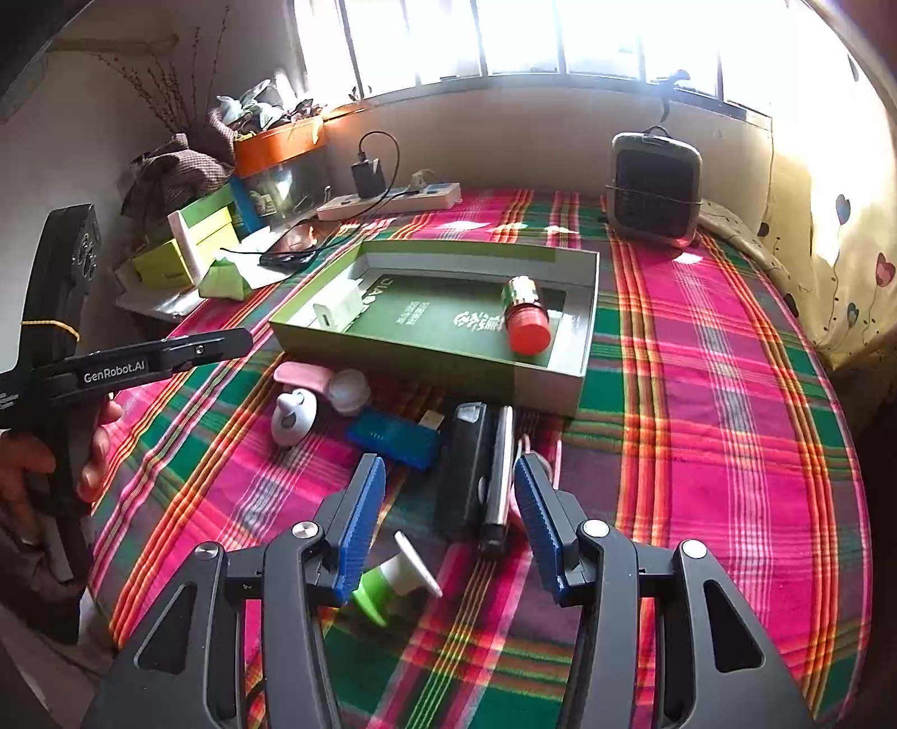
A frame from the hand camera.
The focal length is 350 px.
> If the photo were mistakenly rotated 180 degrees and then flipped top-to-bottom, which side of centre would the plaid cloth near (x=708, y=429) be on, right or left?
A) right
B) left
B)
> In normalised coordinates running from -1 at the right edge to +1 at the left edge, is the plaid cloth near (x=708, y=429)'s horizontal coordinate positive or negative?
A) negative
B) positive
A)
